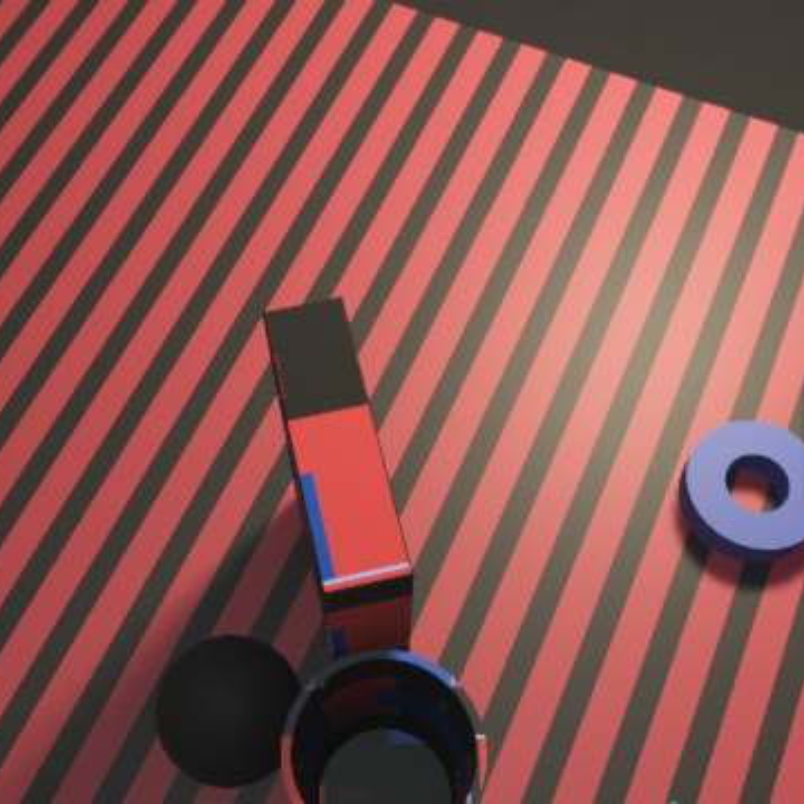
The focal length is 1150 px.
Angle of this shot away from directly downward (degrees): 27
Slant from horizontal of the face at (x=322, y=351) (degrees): 0
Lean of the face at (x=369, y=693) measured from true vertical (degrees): 2
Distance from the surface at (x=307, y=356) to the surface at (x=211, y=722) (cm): 16.8
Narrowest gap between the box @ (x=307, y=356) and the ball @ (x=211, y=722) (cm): 1.6
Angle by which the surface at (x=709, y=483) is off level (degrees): 0
